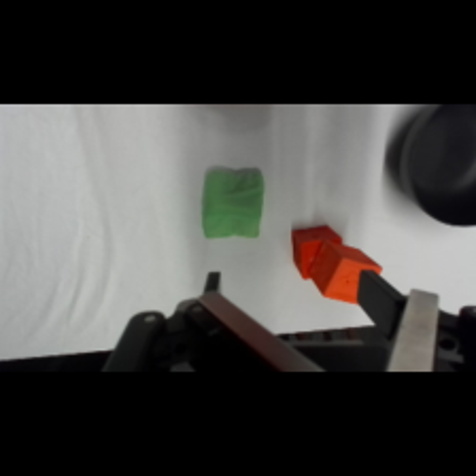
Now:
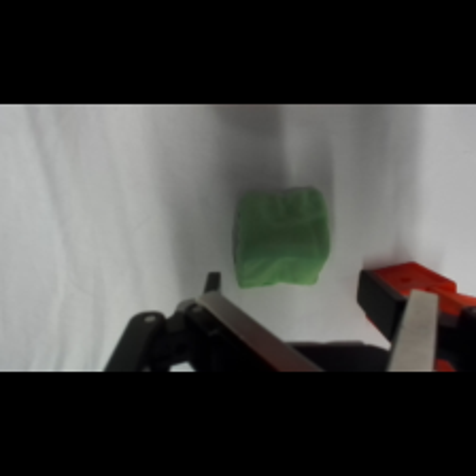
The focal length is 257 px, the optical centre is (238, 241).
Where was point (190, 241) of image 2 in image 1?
[171, 203]
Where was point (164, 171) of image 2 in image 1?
[154, 153]
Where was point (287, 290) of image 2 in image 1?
[239, 241]
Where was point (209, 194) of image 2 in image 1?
[185, 171]
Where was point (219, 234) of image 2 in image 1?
[192, 200]
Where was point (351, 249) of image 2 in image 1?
[284, 214]
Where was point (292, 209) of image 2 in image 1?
[240, 184]
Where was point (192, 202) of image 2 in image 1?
[173, 176]
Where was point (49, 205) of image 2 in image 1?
[73, 173]
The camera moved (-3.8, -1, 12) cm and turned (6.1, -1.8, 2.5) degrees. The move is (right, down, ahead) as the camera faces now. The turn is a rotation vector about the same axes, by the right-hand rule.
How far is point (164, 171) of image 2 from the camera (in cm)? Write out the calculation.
Match in image 1: (154, 153)
Lens distortion: small
Corrected for the turn = (154, 153) rotated by (-6.1, 1.8, -2.5) degrees = (162, 187)
Shift in y = 187 - 171 = 16 px
Pixels from centre = 187 - 241 = -54 px
Depth = (focal length · move down - pixels from centre · move ahead) / shift = (257 · (-1) - (-54) · 12) / 16 = (-257 - (-648)) / 16 = 391 / 16 = 24.4 cm
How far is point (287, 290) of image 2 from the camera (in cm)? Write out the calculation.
Match in image 1: (239, 241)
Lens distortion: small
Corrected for the turn = (239, 241) rotated by (-6.1, 1.8, -2.5) degrees = (248, 268)
Shift in x = 248 - 287 = -39 px
Pixels from centre = 248 - 238 = 10 px
Depth = (focal length · move right - pixels from centre · move ahead) / shift = (257 · (-3.8) - 10 · 12) / (-39) = (-976.6 - 120) / (-39) = -1096.6 / (-39) = 28.1 cm
